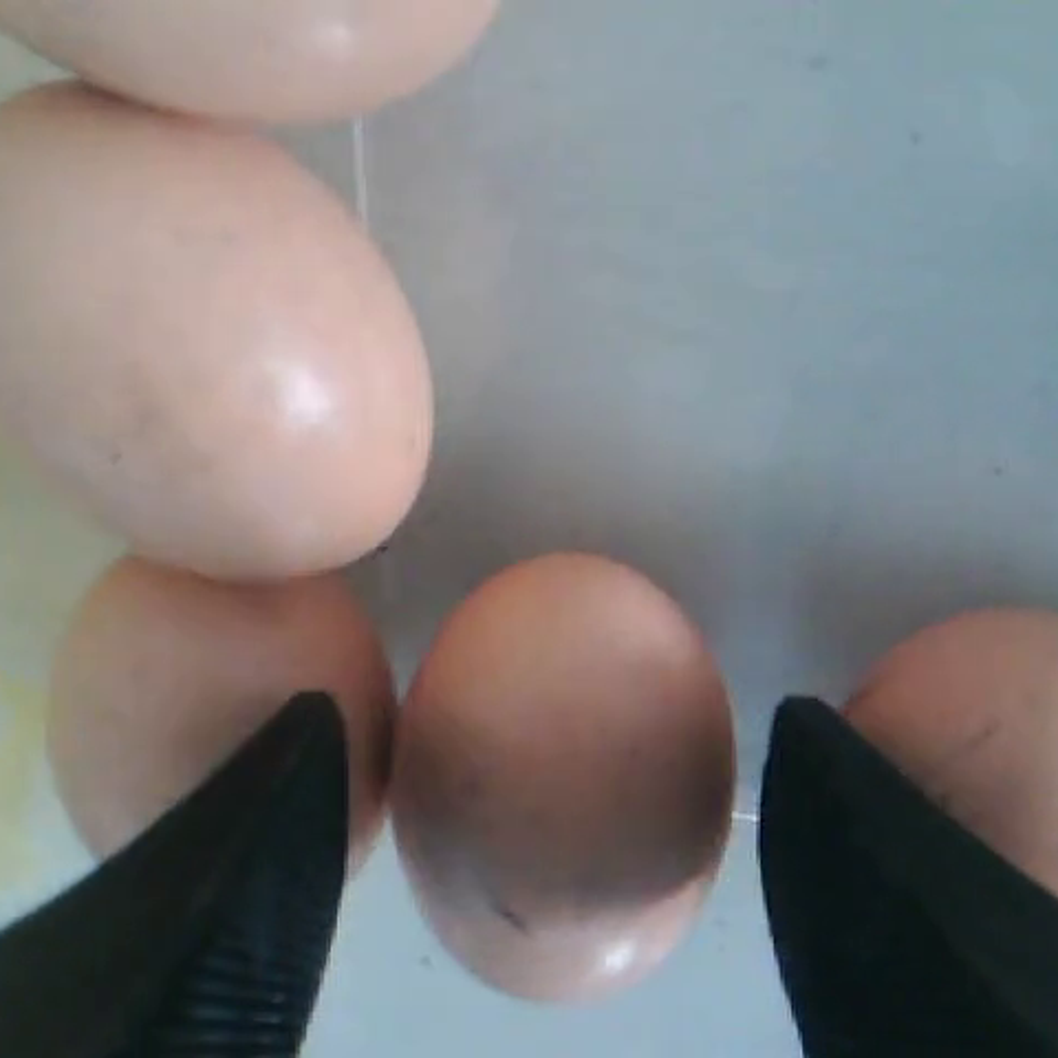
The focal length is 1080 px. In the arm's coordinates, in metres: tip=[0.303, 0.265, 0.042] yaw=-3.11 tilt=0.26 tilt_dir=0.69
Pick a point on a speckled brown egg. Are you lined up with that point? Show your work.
Speckled brown egg: at (254, 60)
Going straight down, the gripper lands at: (562, 771)
Error right in the picture ≈ -0.032 m
Error up in the picture ≈ 0.071 m
Picture right, in the arm's axes = (cos(yaw), sin(yaw)) = (cos(-3.11), sin(-3.11)) = (-1.000, -0.032)
Picture up, in the arm's axes = (-sin(yaw), cos(yaw)) = (0.032, -1.000)
Move = error right · picture right + error up · picture up = -0.032 · (-1.000, -0.032) + 0.071 · (0.032, -1.000) = (0.034, -0.070) m
Target = tip + move = (0.303, 0.265) + (0.034, -0.070) = (0.337, 0.195) m
Distance to move = √(0.034² + (-0.070)²) = 0.078 m
Lined up (within 0.02 m)? 0.078 ≥ 0.02, so no
